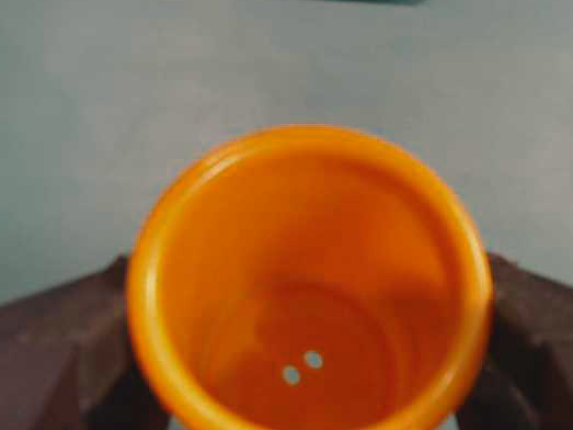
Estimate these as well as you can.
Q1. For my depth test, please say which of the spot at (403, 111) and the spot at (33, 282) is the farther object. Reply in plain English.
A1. The spot at (403, 111), it's more distant.

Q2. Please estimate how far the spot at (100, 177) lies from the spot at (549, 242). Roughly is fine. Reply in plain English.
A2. Roughly 19 centimetres.

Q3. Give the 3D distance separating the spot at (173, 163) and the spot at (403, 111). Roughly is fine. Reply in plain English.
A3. The distance is about 10 centimetres.

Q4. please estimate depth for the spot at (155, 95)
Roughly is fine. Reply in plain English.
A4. It's about 31 centimetres away.

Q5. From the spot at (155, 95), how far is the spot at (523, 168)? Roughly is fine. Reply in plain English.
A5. I get 17 centimetres.

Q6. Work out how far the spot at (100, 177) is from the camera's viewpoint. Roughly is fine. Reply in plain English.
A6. Around 29 centimetres.

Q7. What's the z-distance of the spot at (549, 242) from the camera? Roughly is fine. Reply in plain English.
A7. Estimated at 28 centimetres.

